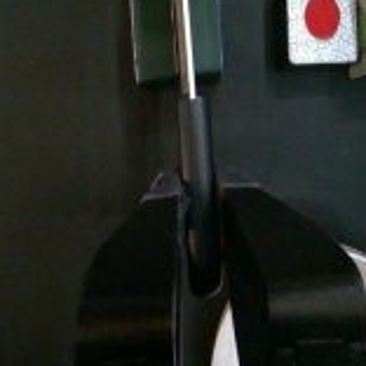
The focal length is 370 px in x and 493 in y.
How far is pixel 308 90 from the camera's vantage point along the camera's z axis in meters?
0.233

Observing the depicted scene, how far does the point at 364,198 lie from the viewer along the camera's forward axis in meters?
0.234

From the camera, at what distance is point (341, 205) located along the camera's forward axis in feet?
0.771

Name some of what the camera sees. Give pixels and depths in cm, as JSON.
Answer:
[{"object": "white red-dotted sushi block", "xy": [322, 22], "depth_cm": 20.7}]

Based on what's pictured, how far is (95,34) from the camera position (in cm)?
23.6

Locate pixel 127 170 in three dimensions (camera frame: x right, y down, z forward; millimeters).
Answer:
(-35, -7, 238)

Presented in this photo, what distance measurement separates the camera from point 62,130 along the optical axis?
239 millimetres

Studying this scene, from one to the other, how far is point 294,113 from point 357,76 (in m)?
0.041

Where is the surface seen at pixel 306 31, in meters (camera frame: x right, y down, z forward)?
(0.071, -0.066, 0.208)

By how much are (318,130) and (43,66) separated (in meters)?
0.181

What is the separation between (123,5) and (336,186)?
163mm

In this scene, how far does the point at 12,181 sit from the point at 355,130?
22.3 cm

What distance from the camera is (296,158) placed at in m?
0.235

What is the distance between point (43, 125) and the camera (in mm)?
239

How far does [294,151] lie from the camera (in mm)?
235
